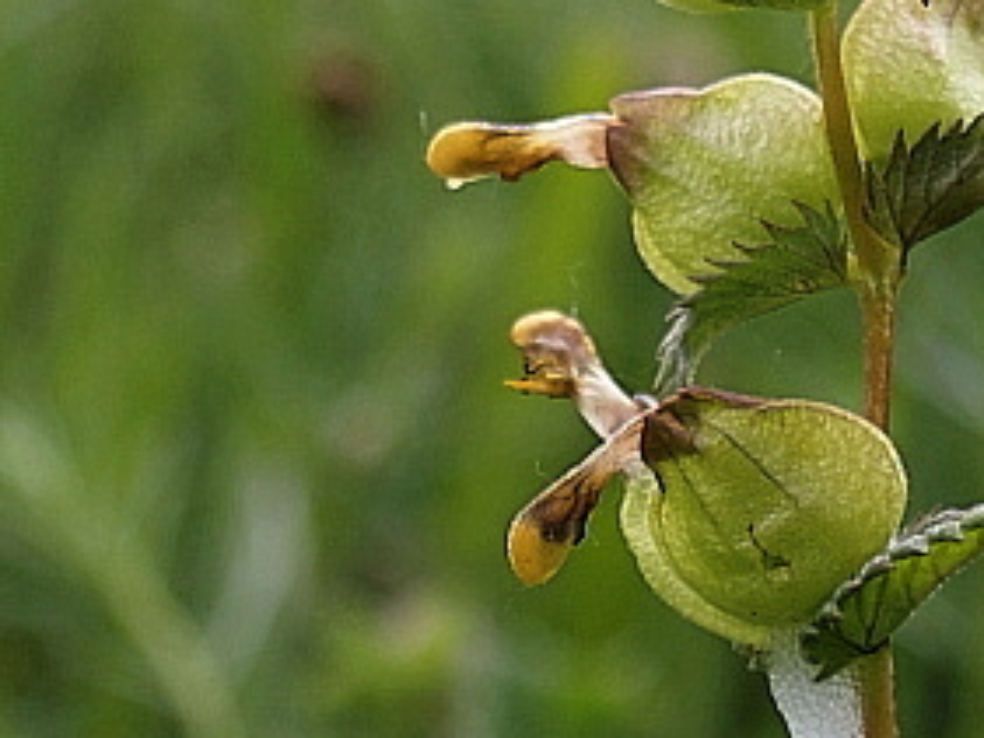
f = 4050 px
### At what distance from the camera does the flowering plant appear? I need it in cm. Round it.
approx. 21 centimetres

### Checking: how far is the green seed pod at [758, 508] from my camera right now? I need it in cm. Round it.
approx. 20 centimetres

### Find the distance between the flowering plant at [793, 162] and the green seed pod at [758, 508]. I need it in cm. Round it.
approx. 2 centimetres

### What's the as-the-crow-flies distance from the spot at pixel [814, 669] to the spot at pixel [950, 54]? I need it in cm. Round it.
approx. 3 centimetres

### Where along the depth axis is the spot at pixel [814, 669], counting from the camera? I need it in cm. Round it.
approx. 21 centimetres

